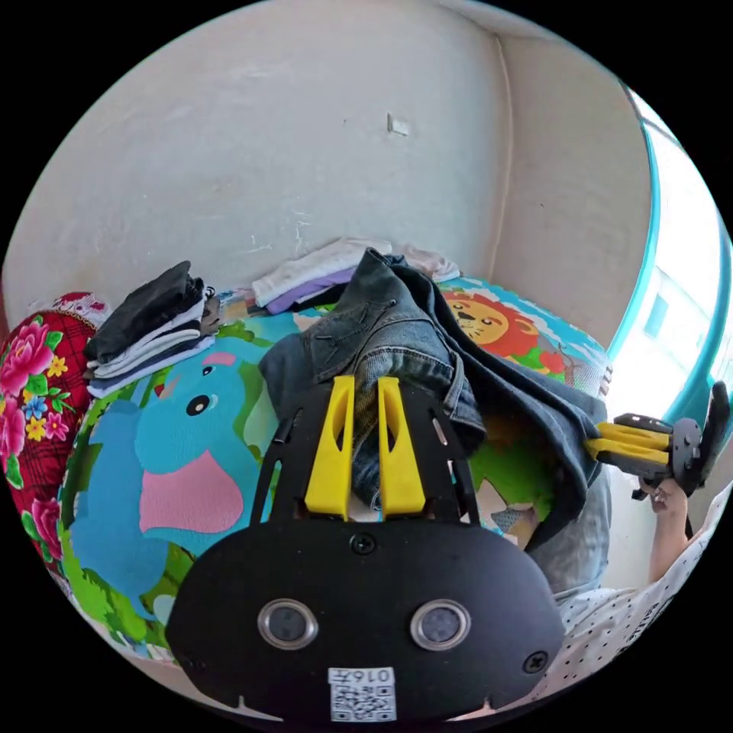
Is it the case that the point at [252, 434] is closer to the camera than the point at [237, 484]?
no
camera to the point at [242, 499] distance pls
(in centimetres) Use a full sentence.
The range from the camera to the point at [242, 499] is 21.8 centimetres.
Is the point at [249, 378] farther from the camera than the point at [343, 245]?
no
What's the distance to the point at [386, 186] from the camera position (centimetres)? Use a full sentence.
The image puts the point at [386, 186] at a depth of 84.1 centimetres.
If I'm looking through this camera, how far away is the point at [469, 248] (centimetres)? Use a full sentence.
The image puts the point at [469, 248] at a depth of 132.9 centimetres.
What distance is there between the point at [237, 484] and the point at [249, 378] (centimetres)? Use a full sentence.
Measured point to point, the point at [237, 484] and the point at [249, 378] are 22.4 centimetres apart.
